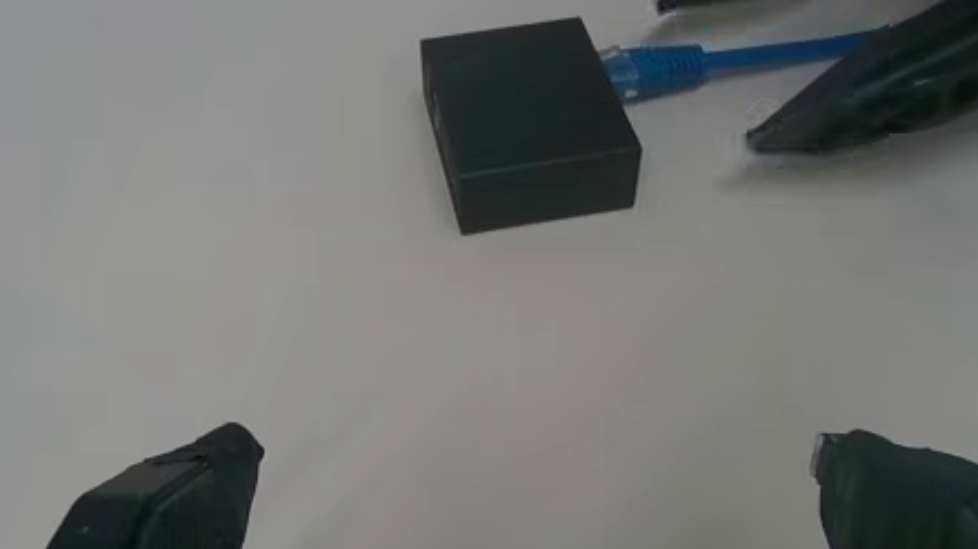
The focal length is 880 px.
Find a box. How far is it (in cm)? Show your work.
Location: (527, 125)
Opposite edges: (435, 139), (624, 108)
Size in pixels = √((624 − 435)² + (139 − 108)²) = 192 px
Actual size ≈ 4.5 cm
Depth = focal length × actual size ÷ size in pixels = 880 × 4.5 ÷ 192 = 20.6 cm
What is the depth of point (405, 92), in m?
0.242
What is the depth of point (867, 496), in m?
0.086
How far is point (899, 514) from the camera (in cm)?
8.1
